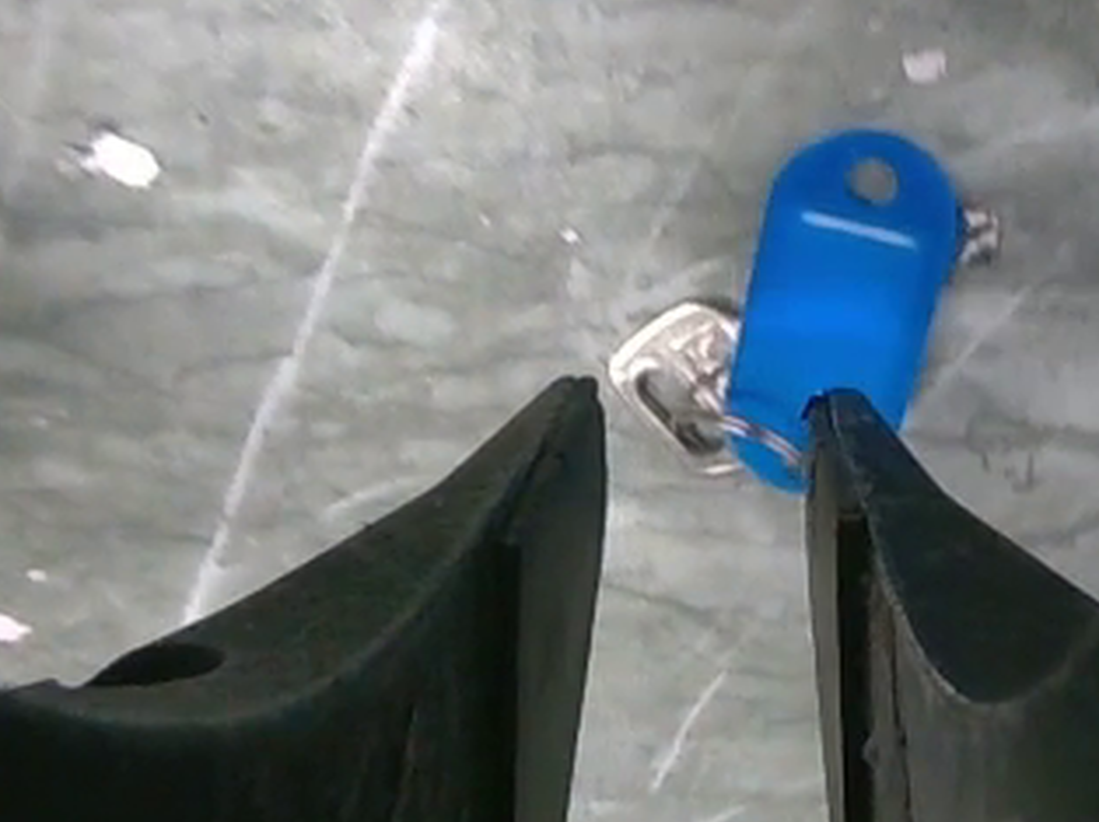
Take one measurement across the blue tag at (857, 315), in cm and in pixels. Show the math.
Physical span ≈ 2.2 cm
Opposite edges: (746, 291), (928, 331)
Apparent span = √((928 - 746)² + (331 - 291)²) = 186 px
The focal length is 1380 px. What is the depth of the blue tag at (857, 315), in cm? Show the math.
Distance from the camera = focal length × physical span / apparent span = 1380 × 2.2 / 186 = 16.3 cm
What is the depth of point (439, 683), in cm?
8.2
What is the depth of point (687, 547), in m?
0.19
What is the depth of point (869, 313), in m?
0.16
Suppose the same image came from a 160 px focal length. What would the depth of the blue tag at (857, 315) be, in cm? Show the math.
Distance from the camera = focal length × physical span / apparent span = 160 × 2.2 / 186 = 1.9 cm
